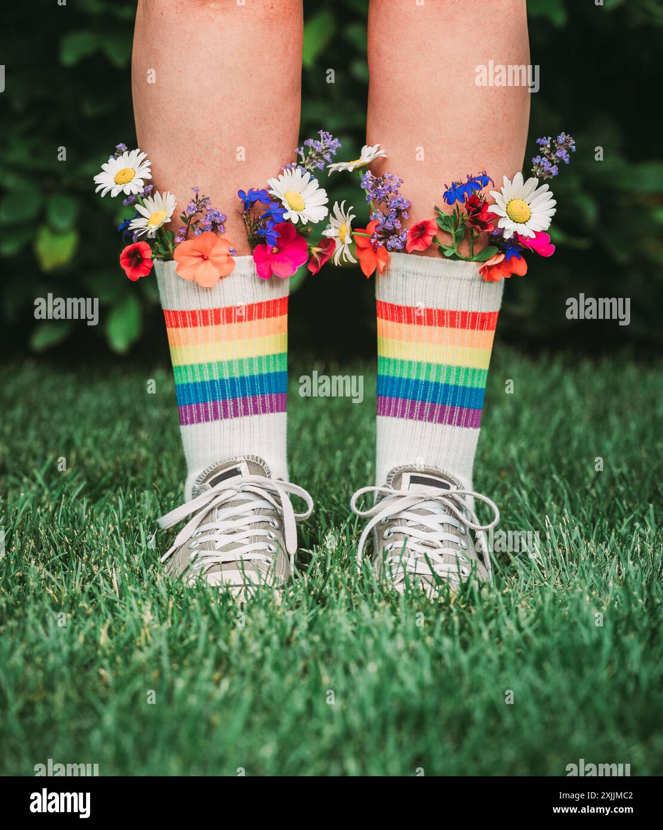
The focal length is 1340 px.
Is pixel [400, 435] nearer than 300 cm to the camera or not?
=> yes
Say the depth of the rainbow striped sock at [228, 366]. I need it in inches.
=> approx. 44.5 in
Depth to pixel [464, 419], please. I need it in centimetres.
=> approx. 114.5 cm
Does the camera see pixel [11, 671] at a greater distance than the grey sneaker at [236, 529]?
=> no
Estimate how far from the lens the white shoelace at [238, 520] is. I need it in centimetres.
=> approx. 112.3 cm
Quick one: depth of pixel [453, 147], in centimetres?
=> approx. 110.1 cm
